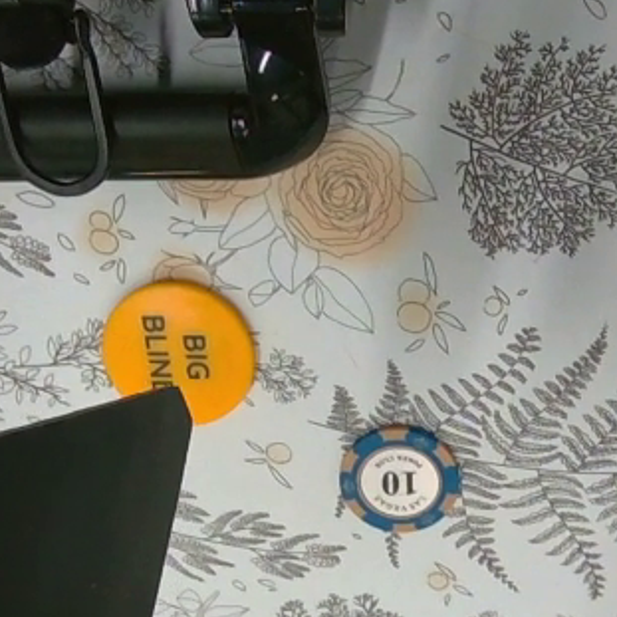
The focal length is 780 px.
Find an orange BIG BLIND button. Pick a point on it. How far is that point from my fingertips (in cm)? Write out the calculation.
Where the fingertips would meet: at (402, 410), depth ≈ 14.9 cm
Orange BIG BLIND button: at (171, 336), depth ≈ 24.2 cm
Forward = object depth − fingertip depth = 24.2 − 14.9 = 9.3 cm
Right of the fingertips ≈ -7.3 cm
Down from the fingertips ≈ -1.2 cm
Distance = √(forward² + right² + down²) = √(9.3² + (-7.3)² + (-1.2)²) = 11.9 cm
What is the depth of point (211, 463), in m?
0.262
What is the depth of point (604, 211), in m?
0.226
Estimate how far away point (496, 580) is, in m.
0.274
